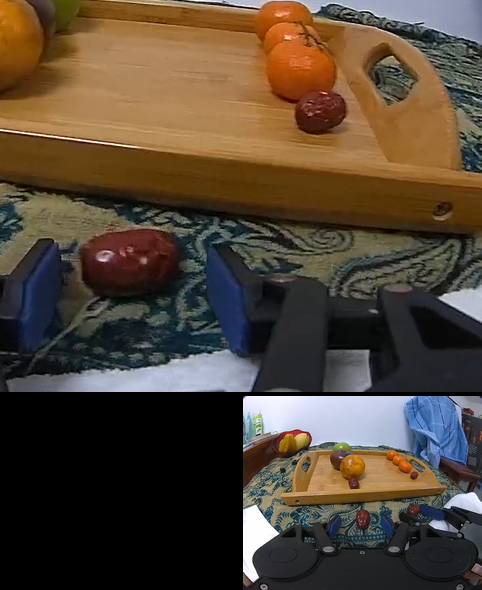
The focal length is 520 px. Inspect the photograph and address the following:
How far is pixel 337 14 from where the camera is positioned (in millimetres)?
657

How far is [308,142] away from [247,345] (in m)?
0.156

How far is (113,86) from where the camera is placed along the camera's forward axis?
276mm

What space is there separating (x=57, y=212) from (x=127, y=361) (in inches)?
2.81

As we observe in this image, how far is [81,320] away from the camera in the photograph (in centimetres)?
15.4

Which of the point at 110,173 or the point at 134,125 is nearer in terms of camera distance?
the point at 110,173

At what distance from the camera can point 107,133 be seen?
0.190m

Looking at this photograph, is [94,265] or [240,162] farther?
[240,162]

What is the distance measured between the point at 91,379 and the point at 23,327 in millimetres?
47

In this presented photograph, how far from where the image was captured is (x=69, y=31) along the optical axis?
1.173 feet

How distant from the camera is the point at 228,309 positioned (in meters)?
0.119

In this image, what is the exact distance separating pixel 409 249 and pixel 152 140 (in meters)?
0.109

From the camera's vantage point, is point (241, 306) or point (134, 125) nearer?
point (241, 306)

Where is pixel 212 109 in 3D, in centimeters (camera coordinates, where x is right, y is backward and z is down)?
(-1.5, -26.8, -4.4)

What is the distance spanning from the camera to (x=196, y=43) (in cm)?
36.5

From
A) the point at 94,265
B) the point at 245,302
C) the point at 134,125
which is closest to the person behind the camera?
the point at 245,302

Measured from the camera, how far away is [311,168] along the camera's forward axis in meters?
0.190

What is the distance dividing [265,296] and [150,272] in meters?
0.059

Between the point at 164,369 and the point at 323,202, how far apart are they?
92 mm

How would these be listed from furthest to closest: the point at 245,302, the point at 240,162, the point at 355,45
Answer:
1. the point at 355,45
2. the point at 240,162
3. the point at 245,302

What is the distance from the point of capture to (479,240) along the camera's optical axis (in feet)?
0.684

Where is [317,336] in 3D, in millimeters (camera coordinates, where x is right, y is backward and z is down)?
(13, -82, 22)

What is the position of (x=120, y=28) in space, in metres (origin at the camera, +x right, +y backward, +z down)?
(-0.090, -0.382, -0.128)
